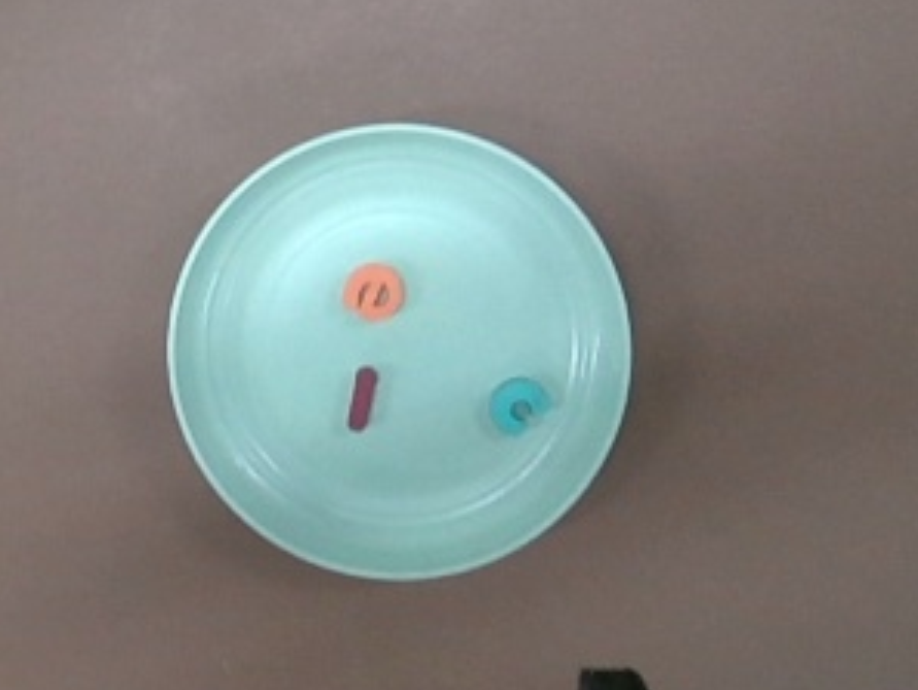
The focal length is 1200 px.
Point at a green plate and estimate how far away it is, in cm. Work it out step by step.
Pixel: (483, 382)
Edge pixels: (168, 351), (629, 351)
Apparent size = 629 - 168 = 461 px
Real size ~ 19.6 cm
Depth = focal length * real size / apparent size = 1200 * 19.6 / 461 = 51.0 cm
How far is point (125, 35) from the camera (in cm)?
53.0
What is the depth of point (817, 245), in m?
0.519
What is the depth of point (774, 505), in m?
0.532
